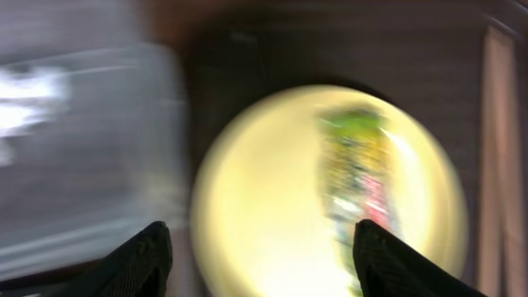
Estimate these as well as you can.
Q: Along the gripper's pointing direction, would the yellow plate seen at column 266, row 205 lie beyond a 0.046 meters advance? Return a boolean.
A: true
Q: By how much, and which way, is the yellow plate off to the side of the gripper?
A: For the yellow plate: 0.007 meters right.
